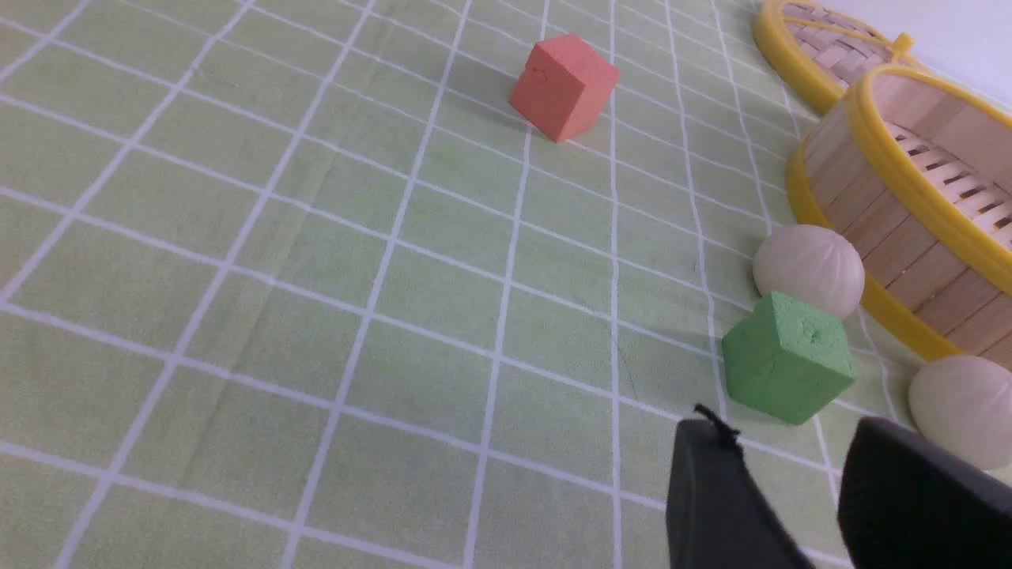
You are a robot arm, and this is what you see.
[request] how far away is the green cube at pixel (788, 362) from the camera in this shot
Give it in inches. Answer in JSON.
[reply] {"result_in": 11}
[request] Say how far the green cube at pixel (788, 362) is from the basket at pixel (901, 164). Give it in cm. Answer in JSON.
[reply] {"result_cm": 15}
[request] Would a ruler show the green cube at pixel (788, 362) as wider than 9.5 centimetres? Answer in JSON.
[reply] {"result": false}
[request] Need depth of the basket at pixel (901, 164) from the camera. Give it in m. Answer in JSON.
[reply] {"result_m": 0.36}
